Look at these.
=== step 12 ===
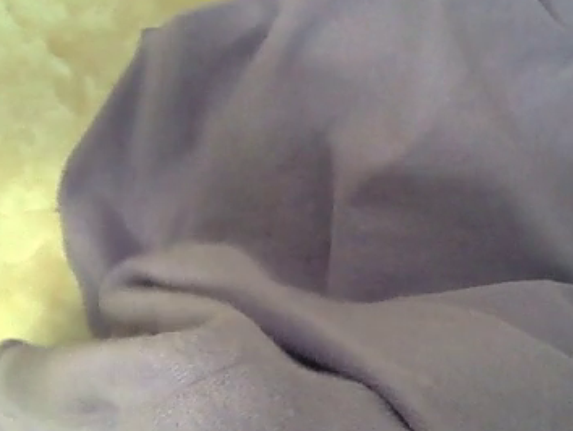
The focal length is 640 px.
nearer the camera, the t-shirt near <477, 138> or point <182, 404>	point <182, 404>
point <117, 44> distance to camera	314 mm
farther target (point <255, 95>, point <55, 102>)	point <55, 102>
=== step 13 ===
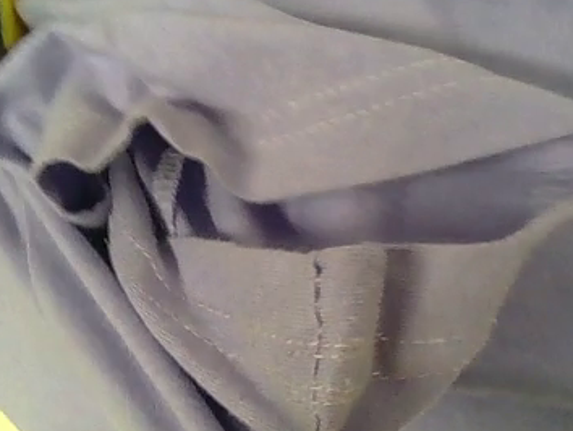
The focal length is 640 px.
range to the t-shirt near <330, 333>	104 mm
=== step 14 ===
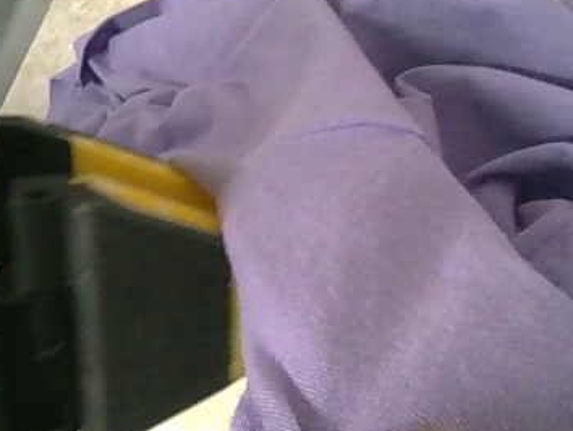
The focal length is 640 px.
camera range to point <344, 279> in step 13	105 mm
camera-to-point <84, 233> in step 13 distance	182 mm
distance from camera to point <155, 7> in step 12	315 mm
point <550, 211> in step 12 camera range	197 mm
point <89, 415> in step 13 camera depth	199 mm
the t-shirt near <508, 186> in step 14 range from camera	193 mm
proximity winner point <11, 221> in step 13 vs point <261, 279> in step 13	point <261, 279> in step 13
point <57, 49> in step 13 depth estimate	169 mm
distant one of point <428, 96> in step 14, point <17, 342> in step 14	point <428, 96> in step 14
